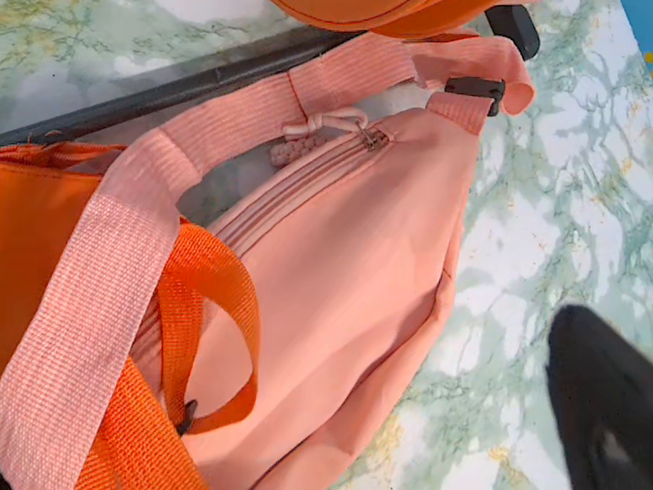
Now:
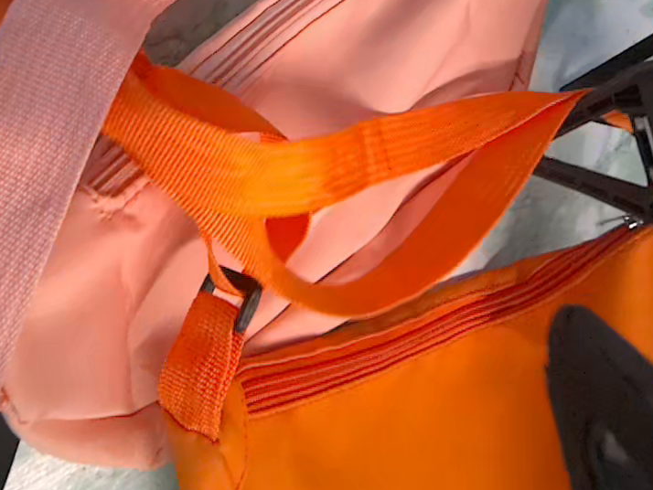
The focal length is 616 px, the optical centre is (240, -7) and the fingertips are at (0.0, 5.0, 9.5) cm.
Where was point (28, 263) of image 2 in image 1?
[93, 407]
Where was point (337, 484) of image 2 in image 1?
out of view
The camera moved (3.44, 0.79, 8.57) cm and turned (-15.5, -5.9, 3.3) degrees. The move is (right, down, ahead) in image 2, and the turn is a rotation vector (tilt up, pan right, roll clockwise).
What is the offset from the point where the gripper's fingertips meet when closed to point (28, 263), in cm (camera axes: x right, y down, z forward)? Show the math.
Match in image 1: (93, 407)
Lens distortion: small
With the camera's turn undone = (93, 407) rotated by (15.5, 5.9, -3.3) degrees = (189, 198)
Disparity in x = 189 - 28 = 161 px
Pixels from centre = 189 - 240 = -51 px
Depth = (focal length * move right - pixels from centre * move ahead) / disparity = (616 * 3.44 - (-51) * 8.57) / 161 = (2119.04 - (-437.07)) / 161 = 2556.11 / 161 = 15.9 cm
Right of the camera ~ -5.5 cm
Down from the camera ~ 6.6 cm
Offset = (right, down, depth) - fingertips = (-5.5, 6.6, 15.9) - (0.0, 5.0, 9.5) = (-5.5, 1.6, 6.4) cm
Between the fingers? no
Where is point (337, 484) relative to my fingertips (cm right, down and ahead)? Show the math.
Match in image 1: out of view, so can't triangulate
Depth by eye ~ 26.7 cm
Right of the camera ~ 4.2 cm
Down from the camera ~ 20.0 cm
Offset = (right, down, depth) - fingertips = (4.2, 20.0, 26.7) - (0.0, 5.0, 9.5) = (4.2, 15.0, 17.2) cm
Between the fingers? no
